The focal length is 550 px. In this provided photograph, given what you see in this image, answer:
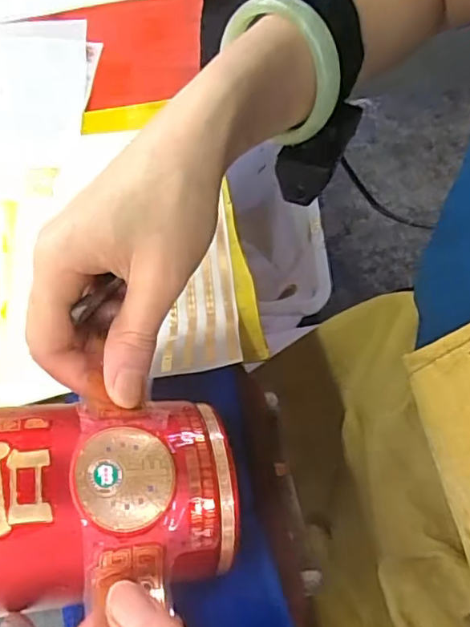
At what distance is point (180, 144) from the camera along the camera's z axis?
0.228 metres

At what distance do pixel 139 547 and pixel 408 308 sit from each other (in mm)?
325

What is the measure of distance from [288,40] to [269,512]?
232 mm

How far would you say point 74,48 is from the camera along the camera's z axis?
0.498 metres

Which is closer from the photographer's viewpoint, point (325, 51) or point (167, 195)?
point (167, 195)

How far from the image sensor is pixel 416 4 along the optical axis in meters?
0.330

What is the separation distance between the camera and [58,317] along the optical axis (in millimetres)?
232

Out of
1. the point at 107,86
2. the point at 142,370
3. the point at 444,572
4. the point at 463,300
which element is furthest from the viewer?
the point at 107,86

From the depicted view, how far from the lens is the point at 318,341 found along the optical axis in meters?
0.490

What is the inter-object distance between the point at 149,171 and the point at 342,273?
0.968 m

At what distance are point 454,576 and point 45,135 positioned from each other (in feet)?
1.354

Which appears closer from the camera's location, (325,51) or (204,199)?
(204,199)

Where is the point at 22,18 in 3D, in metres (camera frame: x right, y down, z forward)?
(-0.211, -0.293, 0.516)

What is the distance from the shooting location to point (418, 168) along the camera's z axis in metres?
1.303

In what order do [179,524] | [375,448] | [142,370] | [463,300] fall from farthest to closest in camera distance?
[375,448] → [463,300] → [142,370] → [179,524]

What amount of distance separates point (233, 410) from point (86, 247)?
0.126 metres

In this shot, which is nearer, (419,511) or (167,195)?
(167,195)

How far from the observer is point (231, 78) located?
0.241 meters

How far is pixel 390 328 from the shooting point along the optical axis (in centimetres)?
45.8

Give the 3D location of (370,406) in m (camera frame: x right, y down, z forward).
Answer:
(0.090, 0.063, 0.396)

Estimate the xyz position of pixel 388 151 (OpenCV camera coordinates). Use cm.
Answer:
(34.1, -37.0, 131.3)

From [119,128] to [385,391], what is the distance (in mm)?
287

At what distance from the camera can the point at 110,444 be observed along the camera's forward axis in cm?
21.3
